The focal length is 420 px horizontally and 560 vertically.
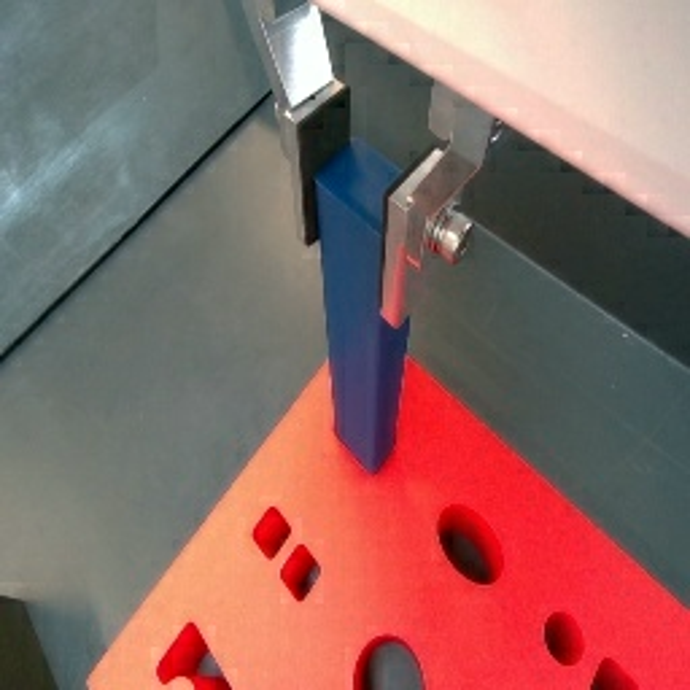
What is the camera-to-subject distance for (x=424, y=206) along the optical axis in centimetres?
10.9

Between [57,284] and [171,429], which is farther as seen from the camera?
[57,284]

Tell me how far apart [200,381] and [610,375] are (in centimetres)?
31.4

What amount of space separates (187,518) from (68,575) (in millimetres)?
89

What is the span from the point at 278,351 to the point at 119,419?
0.137 metres

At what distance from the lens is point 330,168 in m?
0.135

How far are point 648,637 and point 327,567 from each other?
0.157m

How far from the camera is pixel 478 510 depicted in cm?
23.2

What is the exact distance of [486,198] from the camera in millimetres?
353

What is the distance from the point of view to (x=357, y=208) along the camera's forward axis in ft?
0.417

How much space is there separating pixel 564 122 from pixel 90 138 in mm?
465

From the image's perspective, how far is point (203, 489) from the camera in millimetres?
311

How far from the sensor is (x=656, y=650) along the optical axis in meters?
0.196

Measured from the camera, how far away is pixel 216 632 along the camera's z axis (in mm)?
227

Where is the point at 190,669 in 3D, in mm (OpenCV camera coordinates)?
(-88, 147, 250)

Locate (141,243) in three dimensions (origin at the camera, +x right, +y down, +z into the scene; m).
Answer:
(-0.197, -0.076, 0.421)

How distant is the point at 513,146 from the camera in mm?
316

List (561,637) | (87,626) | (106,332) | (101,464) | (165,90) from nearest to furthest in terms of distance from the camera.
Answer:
(561,637) < (87,626) < (101,464) < (106,332) < (165,90)

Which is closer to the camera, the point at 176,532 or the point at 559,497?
the point at 559,497

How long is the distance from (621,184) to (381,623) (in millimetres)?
199

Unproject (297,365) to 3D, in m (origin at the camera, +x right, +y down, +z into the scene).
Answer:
(-0.032, 0.012, 0.341)

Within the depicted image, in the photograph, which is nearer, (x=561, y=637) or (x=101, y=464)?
(x=561, y=637)

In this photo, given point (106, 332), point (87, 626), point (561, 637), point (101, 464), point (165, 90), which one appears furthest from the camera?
point (165, 90)
